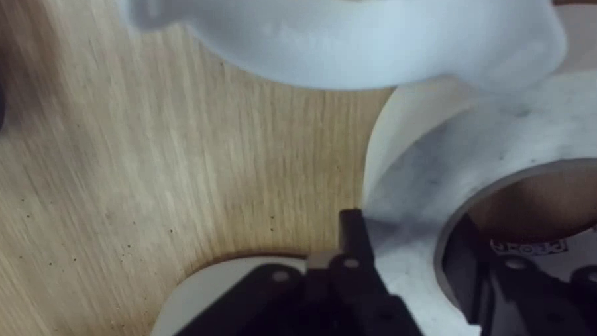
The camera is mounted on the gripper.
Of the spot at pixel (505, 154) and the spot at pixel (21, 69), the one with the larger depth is the spot at pixel (21, 69).
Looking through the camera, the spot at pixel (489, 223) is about twenty centimetres away.
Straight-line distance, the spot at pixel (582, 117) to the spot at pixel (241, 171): fifteen centimetres.
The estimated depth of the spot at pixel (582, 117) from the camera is twelve centimetres.
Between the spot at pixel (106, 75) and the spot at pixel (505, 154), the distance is seventeen centimetres.
